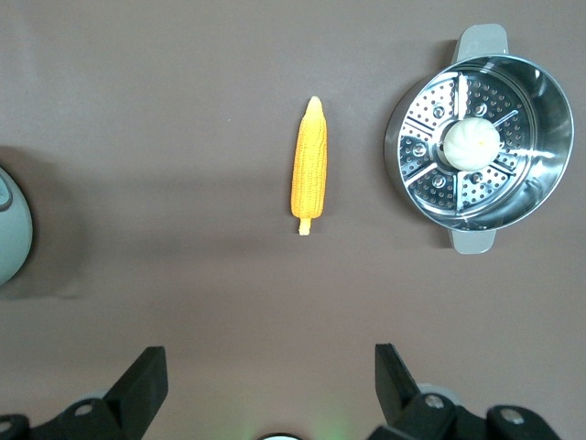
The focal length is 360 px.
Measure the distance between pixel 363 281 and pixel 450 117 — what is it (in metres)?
0.294

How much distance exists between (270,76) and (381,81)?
16.6 centimetres

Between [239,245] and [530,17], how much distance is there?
551 millimetres

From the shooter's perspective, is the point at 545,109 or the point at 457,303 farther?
the point at 457,303

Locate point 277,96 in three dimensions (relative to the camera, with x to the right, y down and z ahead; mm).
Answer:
(-26, -189, 536)

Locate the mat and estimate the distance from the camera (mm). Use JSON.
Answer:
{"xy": [271, 368], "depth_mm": 642}

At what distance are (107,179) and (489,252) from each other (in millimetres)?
640

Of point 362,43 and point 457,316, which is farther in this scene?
point 457,316

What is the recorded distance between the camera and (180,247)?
59.3 cm

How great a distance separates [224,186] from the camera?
1.868ft

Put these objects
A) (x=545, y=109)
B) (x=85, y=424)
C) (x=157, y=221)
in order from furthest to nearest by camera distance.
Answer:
(x=157, y=221) > (x=545, y=109) > (x=85, y=424)

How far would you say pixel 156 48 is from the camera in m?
0.519

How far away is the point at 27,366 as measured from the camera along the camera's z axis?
0.644 metres

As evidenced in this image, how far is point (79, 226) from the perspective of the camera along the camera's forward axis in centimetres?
58.7

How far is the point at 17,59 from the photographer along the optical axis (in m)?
0.525

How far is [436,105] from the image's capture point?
525 mm

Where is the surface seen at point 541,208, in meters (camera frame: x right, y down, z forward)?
(0.402, -0.021, 0.573)

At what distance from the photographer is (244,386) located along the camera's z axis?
651 millimetres
